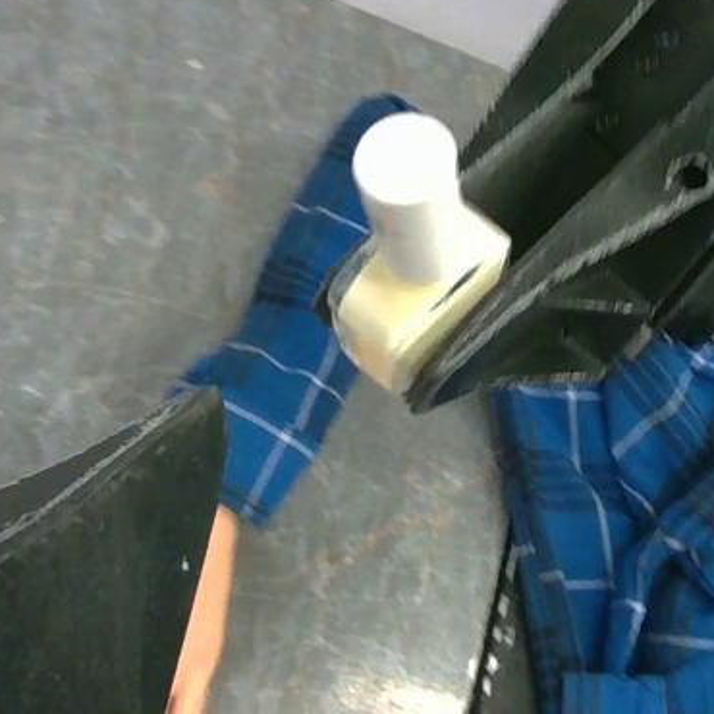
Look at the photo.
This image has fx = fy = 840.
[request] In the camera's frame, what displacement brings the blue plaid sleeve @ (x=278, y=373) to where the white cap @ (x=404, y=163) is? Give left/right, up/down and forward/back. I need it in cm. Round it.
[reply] 10 centimeters to the right; 6 centimeters up; 34 centimeters back.
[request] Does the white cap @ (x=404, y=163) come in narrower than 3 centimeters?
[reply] Yes.
